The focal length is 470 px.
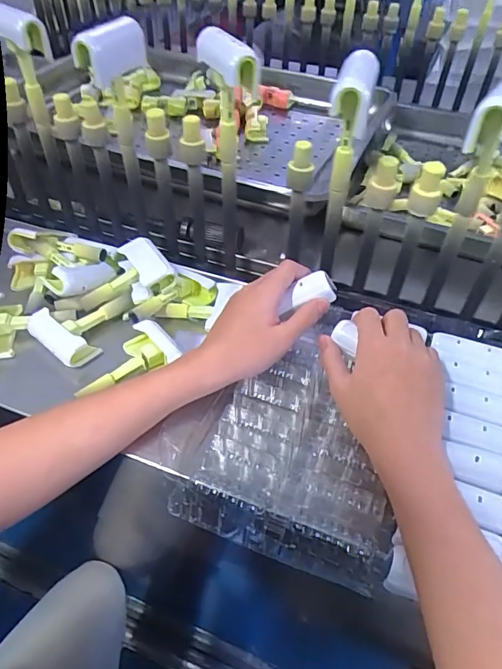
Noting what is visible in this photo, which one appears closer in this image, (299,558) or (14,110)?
(299,558)

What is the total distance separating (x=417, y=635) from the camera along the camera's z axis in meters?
0.48

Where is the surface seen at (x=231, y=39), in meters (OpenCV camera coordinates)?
(-0.015, -0.229, 0.365)

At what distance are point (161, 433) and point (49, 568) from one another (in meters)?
0.85

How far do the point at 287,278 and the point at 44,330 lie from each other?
0.25 meters

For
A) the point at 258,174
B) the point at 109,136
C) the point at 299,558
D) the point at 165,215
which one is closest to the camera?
the point at 299,558

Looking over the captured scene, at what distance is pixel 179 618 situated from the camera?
0.99 m

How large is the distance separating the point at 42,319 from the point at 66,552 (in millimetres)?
765

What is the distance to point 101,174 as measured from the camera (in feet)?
1.68

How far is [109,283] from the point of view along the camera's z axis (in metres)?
0.50

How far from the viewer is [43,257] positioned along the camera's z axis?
1.737 ft

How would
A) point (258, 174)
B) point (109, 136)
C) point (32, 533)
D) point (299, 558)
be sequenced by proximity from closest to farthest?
point (299, 558) → point (109, 136) → point (258, 174) → point (32, 533)

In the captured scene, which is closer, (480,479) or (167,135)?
(480,479)

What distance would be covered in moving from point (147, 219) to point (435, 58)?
753 millimetres

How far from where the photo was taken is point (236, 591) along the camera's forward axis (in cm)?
107.1

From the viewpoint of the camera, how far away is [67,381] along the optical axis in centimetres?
47.8

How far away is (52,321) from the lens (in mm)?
470

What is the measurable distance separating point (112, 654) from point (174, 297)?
44.8cm

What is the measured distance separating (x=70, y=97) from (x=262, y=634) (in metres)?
1.06

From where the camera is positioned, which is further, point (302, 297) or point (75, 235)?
point (75, 235)

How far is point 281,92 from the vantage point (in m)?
0.73

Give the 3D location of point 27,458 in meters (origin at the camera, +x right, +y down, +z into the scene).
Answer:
(-0.173, 0.096, 0.362)

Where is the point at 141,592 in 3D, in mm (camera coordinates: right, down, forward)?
(-236, 559, 1016)
